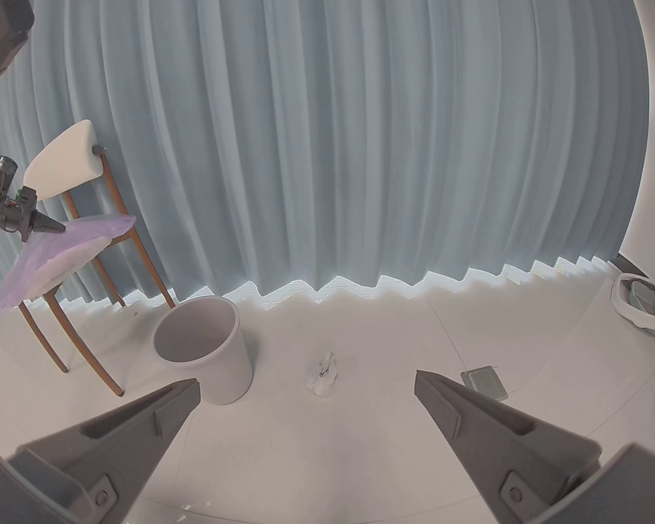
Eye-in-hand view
Estimate, in the real 3D scene, the distance from the spot at <115, 142> to the spot at <347, 337>. (Unit: millimeters)
Answer: Around 1043 mm.
Estimate, in the real 3D scene, the distance from the spot at <361, 161> to the spot at <398, 400>. (Unit: millimeters)
Answer: Around 702 mm.
Estimate, in the real 3D scene, the distance from the spot at <270, 97> to the spot at <211, 345>. (Unit: millimeters)
Answer: Around 789 mm.
In this image, is the spot at <398, 400> over 1200 mm away from the camera? Reply YES or NO.
Answer: NO
Distance of the spot at <361, 161> from the lens, in millimeters?
Answer: 707 mm or so.
How much distance separates the camera from the spot at <115, 142>, in millimeters?
Answer: I'd say 559 mm.
How far from the camera would you say the spot at <347, 337> is, in millimeters?
Answer: Close to 748 mm.
